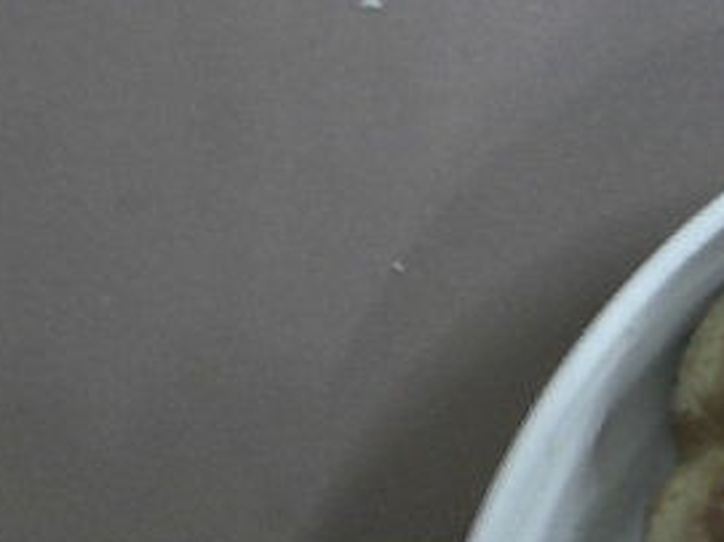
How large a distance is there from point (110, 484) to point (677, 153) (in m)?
0.098

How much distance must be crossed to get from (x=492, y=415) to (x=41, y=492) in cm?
6.5

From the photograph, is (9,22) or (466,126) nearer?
(9,22)

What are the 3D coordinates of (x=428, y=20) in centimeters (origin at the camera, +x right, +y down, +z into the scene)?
(1.0, -3.7, 18.0)

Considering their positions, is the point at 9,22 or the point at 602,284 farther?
the point at 602,284

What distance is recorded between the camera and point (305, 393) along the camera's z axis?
173 mm

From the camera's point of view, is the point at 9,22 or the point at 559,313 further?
the point at 559,313

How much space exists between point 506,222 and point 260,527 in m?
0.056

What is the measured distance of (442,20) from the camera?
0.592ft

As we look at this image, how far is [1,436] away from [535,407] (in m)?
0.076

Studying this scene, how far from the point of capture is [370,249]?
0.579 ft

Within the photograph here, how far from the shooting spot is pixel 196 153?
0.168m

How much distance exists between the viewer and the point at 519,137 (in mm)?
184

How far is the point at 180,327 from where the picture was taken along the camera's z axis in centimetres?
16.8

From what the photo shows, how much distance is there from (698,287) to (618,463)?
2.7cm

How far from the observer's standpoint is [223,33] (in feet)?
0.556

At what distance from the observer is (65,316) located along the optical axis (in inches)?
6.41

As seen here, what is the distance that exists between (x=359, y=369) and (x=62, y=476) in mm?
43

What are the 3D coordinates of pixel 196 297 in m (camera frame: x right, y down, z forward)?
(-0.023, 0.004, 0.168)

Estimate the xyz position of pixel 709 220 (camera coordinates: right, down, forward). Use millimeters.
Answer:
(49, -7, 176)

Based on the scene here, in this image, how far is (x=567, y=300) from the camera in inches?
7.36
